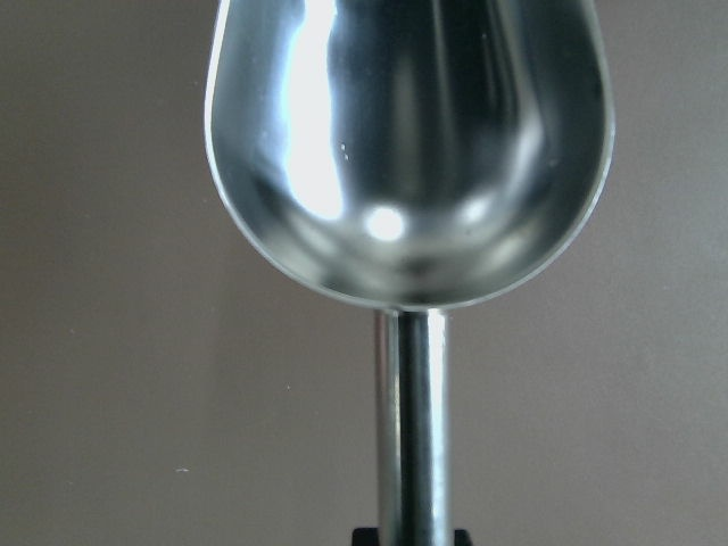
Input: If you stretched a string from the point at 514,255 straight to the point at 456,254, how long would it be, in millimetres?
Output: Just about 15 mm.
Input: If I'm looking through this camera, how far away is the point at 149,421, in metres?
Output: I'd estimate 0.260 m.
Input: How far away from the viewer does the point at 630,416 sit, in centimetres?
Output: About 26.1 cm.
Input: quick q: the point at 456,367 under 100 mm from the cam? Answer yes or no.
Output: No.
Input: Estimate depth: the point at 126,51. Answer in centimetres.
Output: I'd estimate 25.6 cm.
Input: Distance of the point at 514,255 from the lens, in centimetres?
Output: It's about 13.2 cm away.
